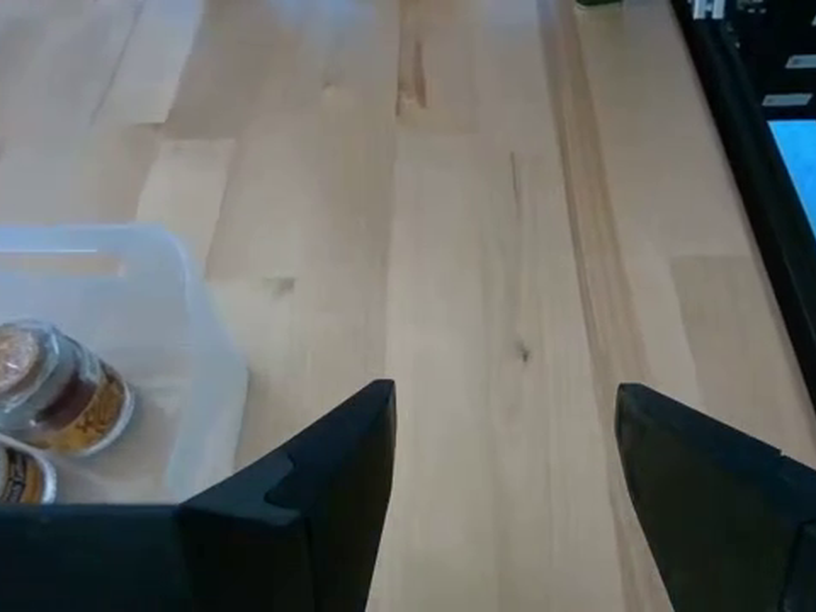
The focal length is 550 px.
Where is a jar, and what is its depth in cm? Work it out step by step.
Position in the image: (34, 385)
Endpoints: (18, 439), (69, 337)
Size in the image = √((69 - 18)² + (439 - 337)²) = 114 px
Real size ≈ 4.1 cm
Depth = focal length · real size / size in the image = 550 · 4.1 / 114 = 19.8 cm
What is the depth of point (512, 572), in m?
0.209
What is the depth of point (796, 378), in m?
0.243
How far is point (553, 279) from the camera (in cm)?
27.0
